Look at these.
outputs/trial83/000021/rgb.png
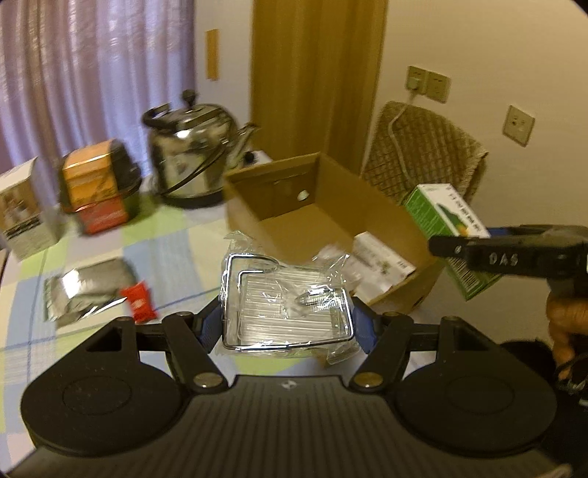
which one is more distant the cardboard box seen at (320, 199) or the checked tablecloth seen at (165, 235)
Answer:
the cardboard box
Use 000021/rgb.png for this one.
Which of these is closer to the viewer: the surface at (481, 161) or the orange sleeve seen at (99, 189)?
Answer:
the orange sleeve seen at (99, 189)
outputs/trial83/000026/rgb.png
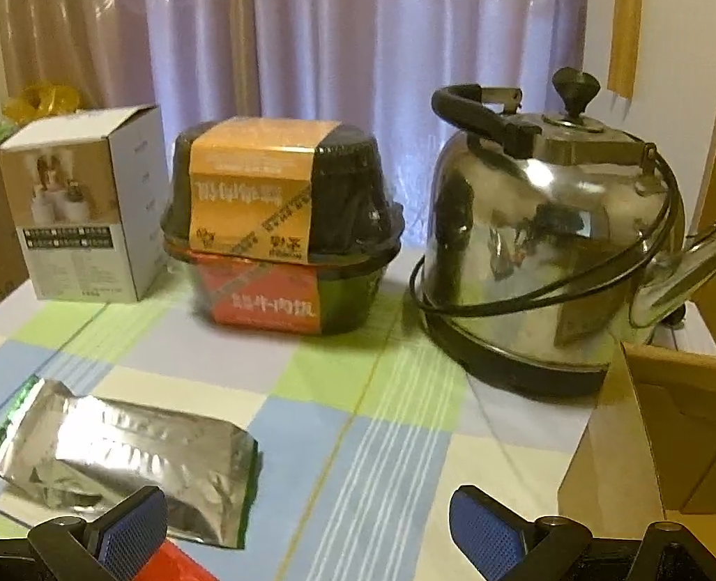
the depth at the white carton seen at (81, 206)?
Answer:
about 0.441 meters
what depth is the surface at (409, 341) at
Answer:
about 0.460 meters
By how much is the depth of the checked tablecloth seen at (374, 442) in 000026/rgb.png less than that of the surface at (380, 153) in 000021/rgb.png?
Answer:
0.549 meters
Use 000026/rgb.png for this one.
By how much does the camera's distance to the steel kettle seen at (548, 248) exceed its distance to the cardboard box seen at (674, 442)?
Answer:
about 0.086 meters
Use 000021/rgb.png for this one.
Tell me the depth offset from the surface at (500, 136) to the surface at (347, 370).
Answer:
about -0.233 meters
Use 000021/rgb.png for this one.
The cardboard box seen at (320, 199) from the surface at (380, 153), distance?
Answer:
about 0.453 meters
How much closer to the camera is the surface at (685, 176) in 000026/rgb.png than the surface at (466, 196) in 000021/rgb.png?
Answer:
0.135 meters
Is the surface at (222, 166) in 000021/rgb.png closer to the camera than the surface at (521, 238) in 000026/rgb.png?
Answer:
no
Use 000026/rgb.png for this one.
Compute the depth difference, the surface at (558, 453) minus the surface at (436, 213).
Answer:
about -0.075 meters
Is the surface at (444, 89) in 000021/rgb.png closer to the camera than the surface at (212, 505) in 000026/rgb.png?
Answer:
no
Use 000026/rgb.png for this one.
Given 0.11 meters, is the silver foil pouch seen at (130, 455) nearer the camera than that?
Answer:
no
